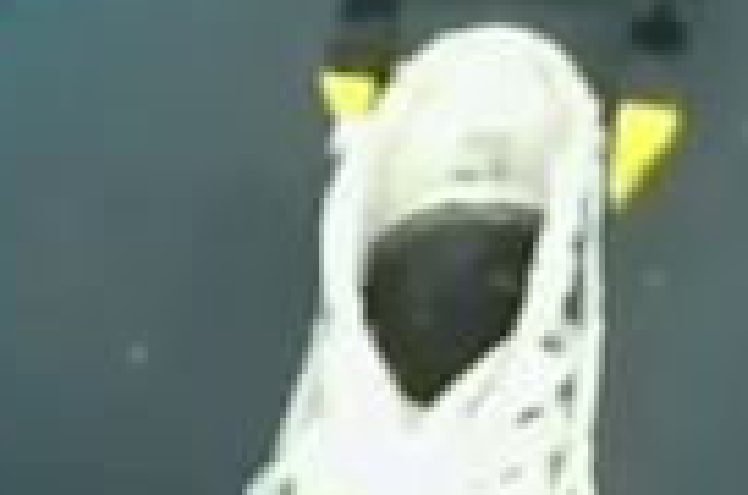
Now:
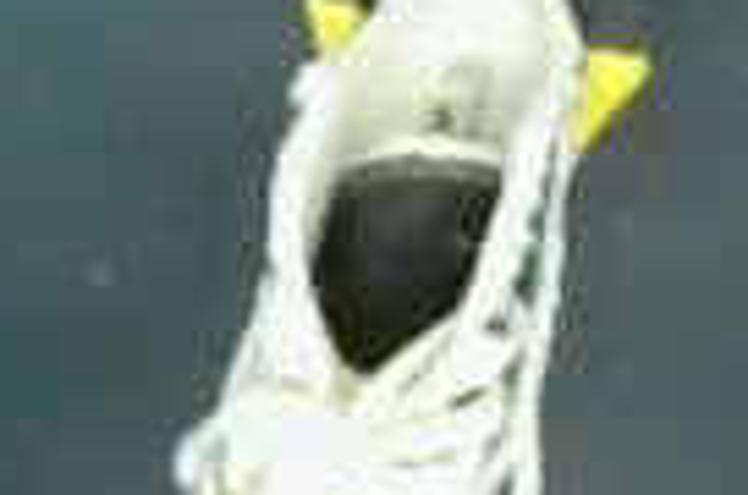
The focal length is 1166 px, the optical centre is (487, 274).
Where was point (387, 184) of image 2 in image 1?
[427, 234]
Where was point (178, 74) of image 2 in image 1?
[202, 168]
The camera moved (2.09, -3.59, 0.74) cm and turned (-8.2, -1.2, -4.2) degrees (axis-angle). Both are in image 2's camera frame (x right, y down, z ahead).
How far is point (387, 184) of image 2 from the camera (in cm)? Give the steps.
Match in image 1: (427, 234)
Lens distortion: small
Without the rotation = (427, 234) rotated by (8.2, 1.2, 4.2) degrees = (460, 62)
Disparity in y = 62 - 184 = -122 px
Pixels from centre = 62 - 274 = -212 px
Depth = (focal length × move down - pixels from centre × move ahead) / disparity = (1166 × (-3.59) - (-212) × 0.74) / (-122) = (-4185.94 - (-156.88)) / (-122) = -4029.06 / (-122) = 33.0 cm
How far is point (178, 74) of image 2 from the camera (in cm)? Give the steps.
Match in image 1: (202, 168)
Lens distortion: too large to triangulate
Estimated depth ≈ 42.9 cm
